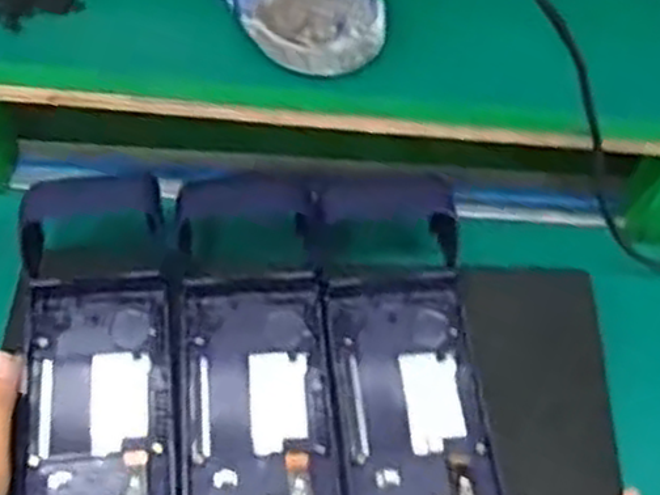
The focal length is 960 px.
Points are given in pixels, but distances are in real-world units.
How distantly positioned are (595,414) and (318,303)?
0.165m

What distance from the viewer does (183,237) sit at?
568 millimetres

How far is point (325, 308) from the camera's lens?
0.558 metres

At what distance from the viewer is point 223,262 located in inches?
23.50

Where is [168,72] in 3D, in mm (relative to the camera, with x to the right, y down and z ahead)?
(-94, -102, 554)

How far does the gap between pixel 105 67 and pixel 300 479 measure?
256 millimetres

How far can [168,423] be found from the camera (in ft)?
1.700

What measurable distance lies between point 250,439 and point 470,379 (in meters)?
0.126

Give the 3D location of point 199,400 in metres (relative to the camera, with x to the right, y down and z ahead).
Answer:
(-0.071, 0.083, 0.529)

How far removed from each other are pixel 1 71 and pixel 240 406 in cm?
23.5

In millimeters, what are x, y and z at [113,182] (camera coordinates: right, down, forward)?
(-127, -38, 559)

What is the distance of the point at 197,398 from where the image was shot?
529 millimetres

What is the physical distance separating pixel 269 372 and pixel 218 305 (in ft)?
0.165

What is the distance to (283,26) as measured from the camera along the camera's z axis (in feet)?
1.826

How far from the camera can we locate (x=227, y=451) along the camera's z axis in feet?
1.690

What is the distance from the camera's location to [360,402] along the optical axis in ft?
1.740

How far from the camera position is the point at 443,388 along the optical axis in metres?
0.536

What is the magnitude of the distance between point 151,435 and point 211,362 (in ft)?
0.174
